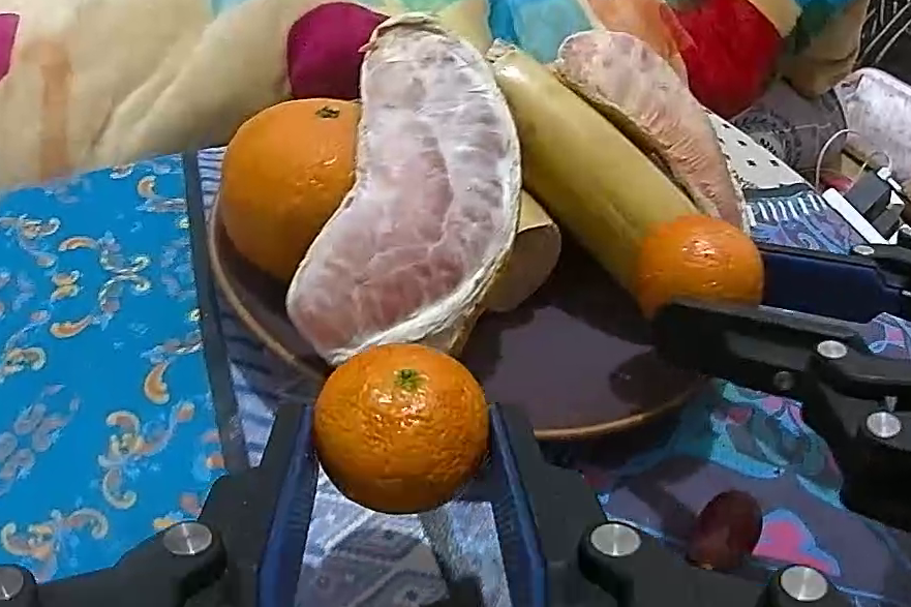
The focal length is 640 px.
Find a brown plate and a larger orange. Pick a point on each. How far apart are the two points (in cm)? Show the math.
Brown plate: pixel (569, 394), depth ≈ 18.1 cm
Larger orange: pixel (290, 187), depth ≈ 17.8 cm
Gap in the image plane ≈ 10.1 cm
Depth gap = 18.1 − 17.8 = 0.3 cm
Total distance = √(gap in the image plane² + depth gap²) = √(10.1² + 0.3²) = 10.1 cm
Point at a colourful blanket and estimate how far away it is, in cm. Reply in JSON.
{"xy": [155, 6], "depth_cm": 45.4}
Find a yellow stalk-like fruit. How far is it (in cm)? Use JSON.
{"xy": [595, 182], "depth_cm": 19.5}
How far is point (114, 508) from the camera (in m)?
0.15
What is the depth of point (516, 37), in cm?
55.7
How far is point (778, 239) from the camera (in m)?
0.27
